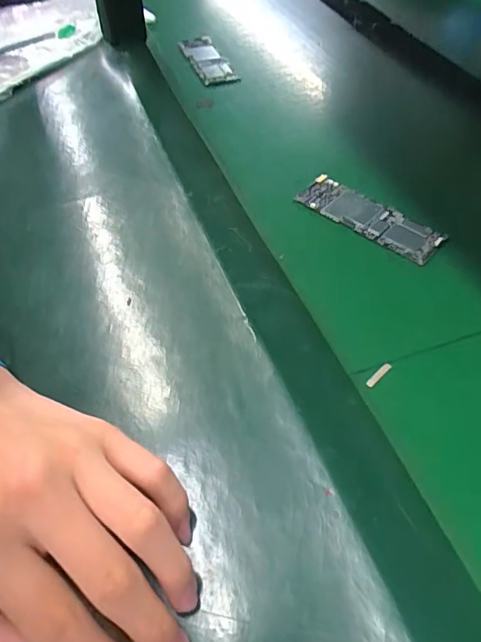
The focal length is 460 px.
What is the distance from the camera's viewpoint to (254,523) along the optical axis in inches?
9.10

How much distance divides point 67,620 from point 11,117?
18.92 inches

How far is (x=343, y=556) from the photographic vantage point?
0.217 meters

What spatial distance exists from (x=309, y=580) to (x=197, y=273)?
0.207 m

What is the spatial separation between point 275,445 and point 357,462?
4.4 centimetres

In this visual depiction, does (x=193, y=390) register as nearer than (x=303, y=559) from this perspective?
No

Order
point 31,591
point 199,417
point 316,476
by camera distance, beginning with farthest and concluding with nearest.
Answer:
point 199,417
point 316,476
point 31,591

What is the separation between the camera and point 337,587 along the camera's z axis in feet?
0.691

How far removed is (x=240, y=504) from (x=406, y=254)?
23.0 centimetres

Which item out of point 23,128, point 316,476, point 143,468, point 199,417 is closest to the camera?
point 143,468

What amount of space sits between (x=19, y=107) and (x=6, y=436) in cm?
41.5

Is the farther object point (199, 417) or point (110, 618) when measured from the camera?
point (199, 417)

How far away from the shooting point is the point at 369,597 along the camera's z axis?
0.683ft

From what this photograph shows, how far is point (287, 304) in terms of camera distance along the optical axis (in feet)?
1.035

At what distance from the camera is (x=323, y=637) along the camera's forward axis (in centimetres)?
20.2

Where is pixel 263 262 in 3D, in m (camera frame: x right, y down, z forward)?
(0.017, -0.044, 0.342)

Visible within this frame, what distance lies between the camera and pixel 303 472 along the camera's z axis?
238 millimetres

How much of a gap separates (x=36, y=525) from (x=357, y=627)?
0.143 metres

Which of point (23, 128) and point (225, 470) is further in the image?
point (23, 128)

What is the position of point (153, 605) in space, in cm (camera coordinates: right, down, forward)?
(-3.4, 11.3, 18.3)

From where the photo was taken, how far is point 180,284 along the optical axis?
13.38 inches

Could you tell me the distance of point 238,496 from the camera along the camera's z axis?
23.9cm

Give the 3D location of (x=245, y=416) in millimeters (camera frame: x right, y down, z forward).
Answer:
(3, 55, 266)
